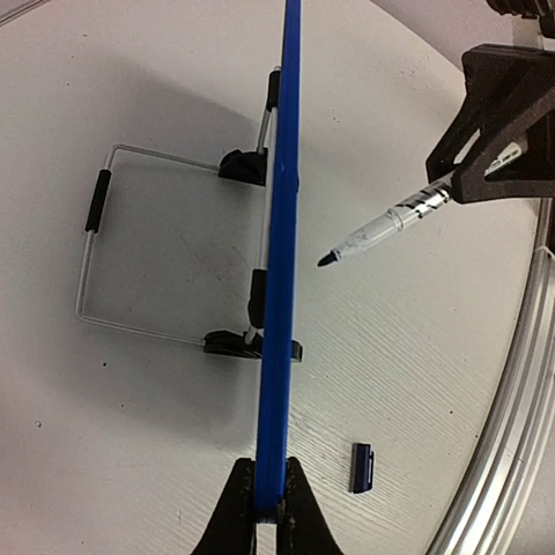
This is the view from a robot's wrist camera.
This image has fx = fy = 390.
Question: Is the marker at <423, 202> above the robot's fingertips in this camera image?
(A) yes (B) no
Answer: (A)

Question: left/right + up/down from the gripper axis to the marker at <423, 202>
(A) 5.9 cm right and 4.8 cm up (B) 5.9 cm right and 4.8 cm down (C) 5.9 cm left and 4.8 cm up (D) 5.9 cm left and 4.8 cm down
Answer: (A)

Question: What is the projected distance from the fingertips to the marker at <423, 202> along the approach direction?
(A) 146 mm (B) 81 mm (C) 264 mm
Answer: (B)

